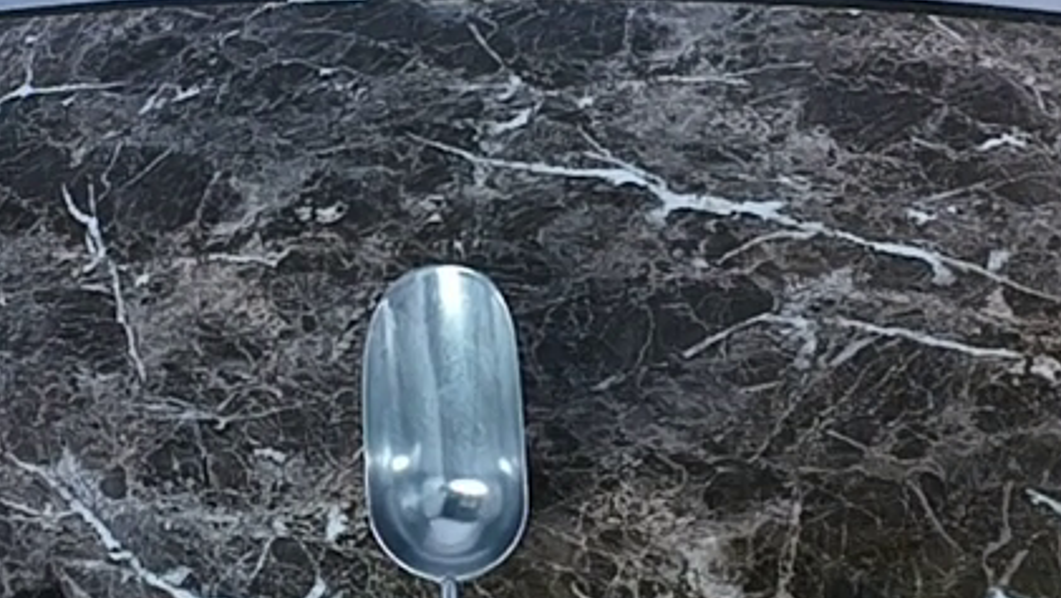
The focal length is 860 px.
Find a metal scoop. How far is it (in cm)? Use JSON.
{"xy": [444, 415], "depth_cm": 30.7}
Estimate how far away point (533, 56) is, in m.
0.476
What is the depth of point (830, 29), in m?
0.435
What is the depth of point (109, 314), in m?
0.436
